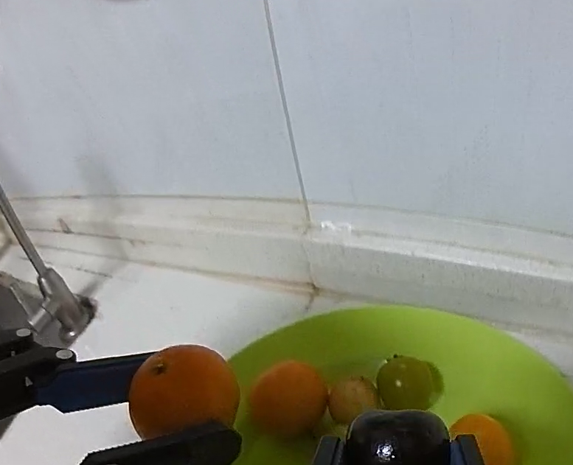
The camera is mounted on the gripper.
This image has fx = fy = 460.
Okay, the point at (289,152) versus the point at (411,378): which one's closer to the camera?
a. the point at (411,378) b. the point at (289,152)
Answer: a. the point at (411,378)
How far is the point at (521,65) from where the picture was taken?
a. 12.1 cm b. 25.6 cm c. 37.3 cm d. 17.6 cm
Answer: d. 17.6 cm
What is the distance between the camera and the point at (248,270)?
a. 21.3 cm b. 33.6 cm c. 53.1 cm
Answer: b. 33.6 cm
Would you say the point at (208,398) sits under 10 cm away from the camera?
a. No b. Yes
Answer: a. No
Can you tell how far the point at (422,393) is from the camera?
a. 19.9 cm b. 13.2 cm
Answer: a. 19.9 cm
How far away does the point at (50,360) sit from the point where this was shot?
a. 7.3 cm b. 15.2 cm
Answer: b. 15.2 cm
